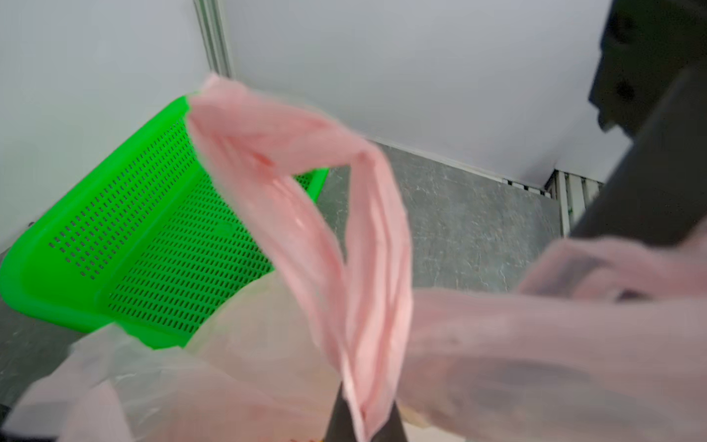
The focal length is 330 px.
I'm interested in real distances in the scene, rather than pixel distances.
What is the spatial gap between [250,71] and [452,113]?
0.44 meters

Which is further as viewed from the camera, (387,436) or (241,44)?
(241,44)

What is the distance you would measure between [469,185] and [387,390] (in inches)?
21.76

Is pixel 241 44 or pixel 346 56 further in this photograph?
pixel 241 44

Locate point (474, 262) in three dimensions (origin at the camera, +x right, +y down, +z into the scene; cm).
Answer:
(17.8, 5.6, 48.9)

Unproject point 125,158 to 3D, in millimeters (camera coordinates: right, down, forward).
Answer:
(-291, -76, 426)

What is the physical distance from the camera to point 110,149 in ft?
1.87

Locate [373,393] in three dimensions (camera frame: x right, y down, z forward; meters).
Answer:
(0.005, 0.039, 0.082)

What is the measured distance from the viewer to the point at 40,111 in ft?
1.50

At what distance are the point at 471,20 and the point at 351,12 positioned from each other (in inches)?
7.99

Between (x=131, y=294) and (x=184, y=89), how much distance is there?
1.420 ft

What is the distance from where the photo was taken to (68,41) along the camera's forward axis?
46.0 cm

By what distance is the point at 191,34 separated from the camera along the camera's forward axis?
2.127ft

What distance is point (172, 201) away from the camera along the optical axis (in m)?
0.51

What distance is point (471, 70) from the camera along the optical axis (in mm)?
561

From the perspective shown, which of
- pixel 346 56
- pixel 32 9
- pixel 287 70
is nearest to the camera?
pixel 32 9

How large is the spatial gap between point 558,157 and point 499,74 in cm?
19.6

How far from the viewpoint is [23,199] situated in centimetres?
47.8

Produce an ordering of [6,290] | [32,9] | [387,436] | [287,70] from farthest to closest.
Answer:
[287,70] > [32,9] > [6,290] > [387,436]

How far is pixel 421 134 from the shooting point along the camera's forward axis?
2.192 feet

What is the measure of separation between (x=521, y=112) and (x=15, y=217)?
802mm

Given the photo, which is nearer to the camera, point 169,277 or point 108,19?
point 169,277

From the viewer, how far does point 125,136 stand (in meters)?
0.59
